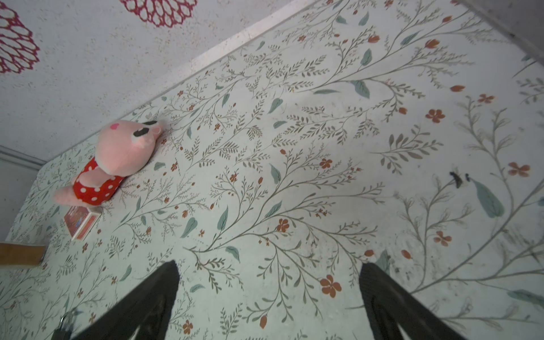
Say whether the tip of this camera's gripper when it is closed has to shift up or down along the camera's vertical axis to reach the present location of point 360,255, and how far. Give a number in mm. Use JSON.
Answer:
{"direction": "down", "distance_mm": 34}

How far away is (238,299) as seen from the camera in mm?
221

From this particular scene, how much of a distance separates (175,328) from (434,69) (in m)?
0.440

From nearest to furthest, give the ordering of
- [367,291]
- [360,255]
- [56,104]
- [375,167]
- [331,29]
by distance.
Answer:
[367,291] → [360,255] → [375,167] → [331,29] → [56,104]

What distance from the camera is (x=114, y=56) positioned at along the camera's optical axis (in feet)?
1.493

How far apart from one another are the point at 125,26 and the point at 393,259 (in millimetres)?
611

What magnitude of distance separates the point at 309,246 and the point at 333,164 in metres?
0.096

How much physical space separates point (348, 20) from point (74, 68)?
62.8 cm

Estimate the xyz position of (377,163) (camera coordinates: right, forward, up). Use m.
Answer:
(0.123, 0.218, 0.002)

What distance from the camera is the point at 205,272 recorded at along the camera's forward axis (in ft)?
0.821

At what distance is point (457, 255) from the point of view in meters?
0.163

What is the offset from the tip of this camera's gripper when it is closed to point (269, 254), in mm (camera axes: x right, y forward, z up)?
(0, 132, -48)

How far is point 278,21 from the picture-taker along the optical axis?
42.2cm

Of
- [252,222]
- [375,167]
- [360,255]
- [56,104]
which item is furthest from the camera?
[56,104]

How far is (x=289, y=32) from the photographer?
0.382 metres

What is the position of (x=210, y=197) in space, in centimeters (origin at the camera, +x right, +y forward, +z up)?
(-9.3, 29.6, -4.7)

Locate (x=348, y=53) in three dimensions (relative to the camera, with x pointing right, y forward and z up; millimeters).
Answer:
(123, 299, 165)

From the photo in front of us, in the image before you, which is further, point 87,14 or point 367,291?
point 87,14

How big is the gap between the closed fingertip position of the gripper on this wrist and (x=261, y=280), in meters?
0.145

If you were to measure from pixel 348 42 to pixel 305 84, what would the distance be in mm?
94

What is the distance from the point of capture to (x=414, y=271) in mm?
170

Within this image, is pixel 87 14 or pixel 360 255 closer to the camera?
pixel 360 255

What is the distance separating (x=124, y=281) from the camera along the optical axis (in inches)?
11.77

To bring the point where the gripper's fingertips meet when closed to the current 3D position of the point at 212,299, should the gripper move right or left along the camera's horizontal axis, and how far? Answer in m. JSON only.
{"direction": "left", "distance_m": 0.070}

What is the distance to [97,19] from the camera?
395mm

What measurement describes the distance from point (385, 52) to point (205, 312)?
0.403 meters

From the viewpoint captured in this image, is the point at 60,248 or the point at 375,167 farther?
the point at 60,248
